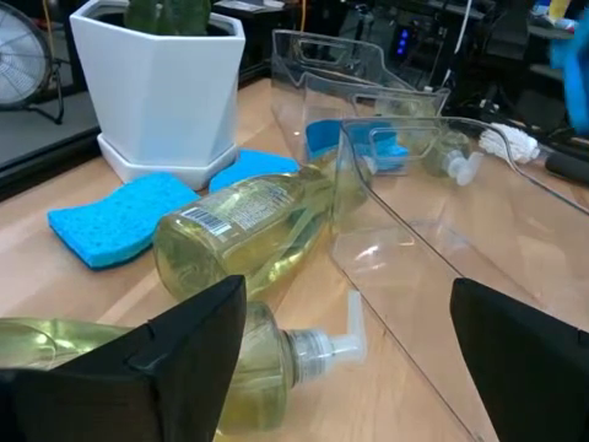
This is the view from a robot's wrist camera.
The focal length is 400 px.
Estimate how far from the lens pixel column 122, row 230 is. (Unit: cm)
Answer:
30.1 cm
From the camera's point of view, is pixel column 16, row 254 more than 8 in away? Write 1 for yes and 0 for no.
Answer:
1
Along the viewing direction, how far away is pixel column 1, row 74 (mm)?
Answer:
2107 mm
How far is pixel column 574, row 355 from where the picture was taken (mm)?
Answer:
63 mm
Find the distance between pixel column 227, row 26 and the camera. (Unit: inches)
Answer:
14.7 in
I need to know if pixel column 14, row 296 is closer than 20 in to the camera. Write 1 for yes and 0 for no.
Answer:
1
